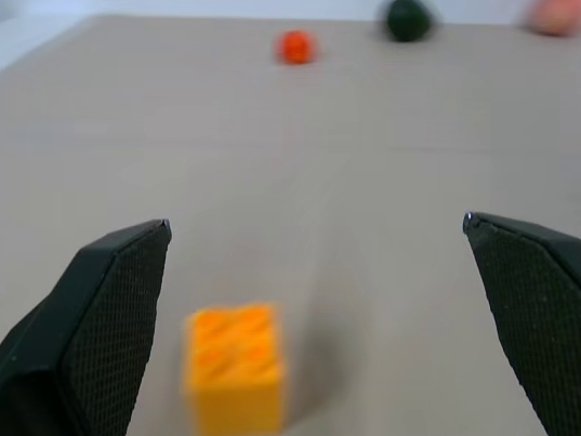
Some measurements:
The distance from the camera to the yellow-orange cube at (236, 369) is 143 millimeters.
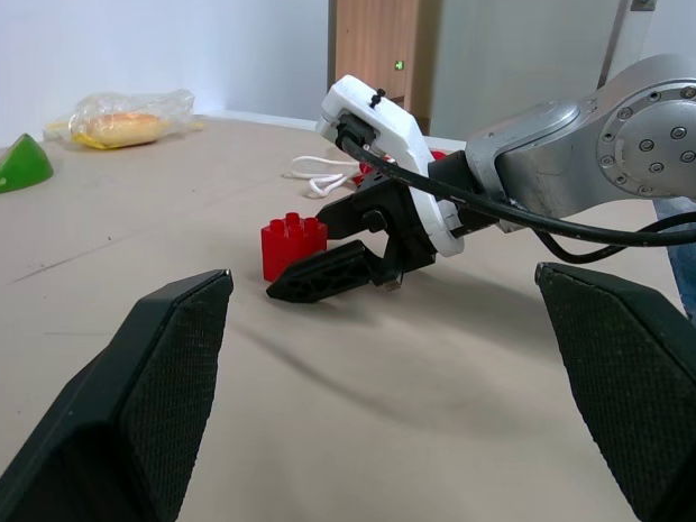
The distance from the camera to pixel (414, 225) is 248 millimeters.
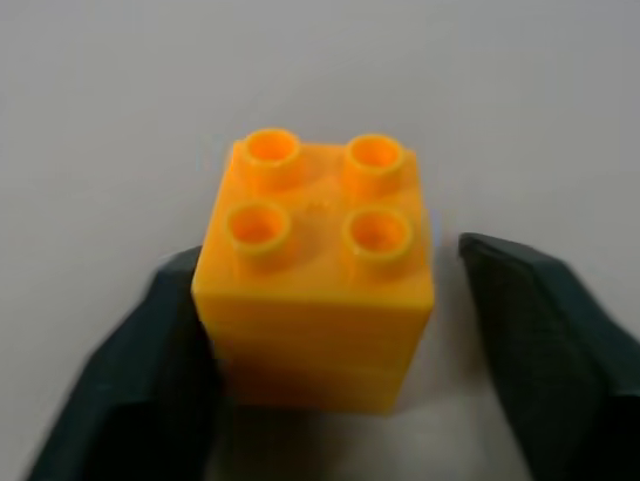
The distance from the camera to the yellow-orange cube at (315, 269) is 64 millimeters.
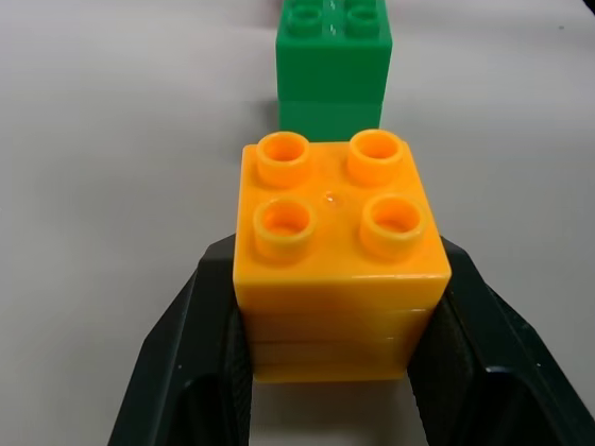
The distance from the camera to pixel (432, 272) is 64 millimeters.
